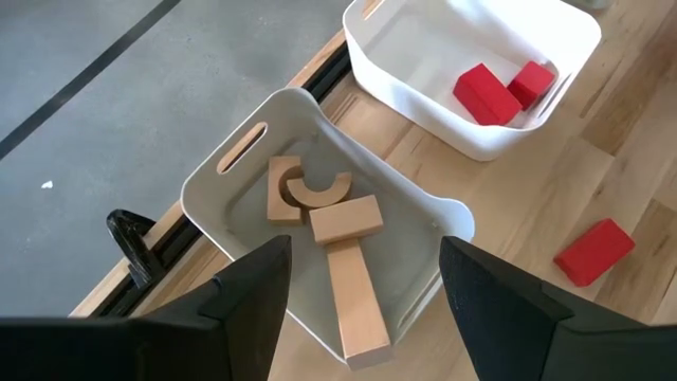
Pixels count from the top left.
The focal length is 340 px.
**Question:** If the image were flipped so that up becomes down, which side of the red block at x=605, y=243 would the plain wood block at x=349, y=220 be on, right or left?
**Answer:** left

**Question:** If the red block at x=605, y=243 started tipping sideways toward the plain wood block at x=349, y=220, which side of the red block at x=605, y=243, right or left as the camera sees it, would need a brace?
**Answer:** left

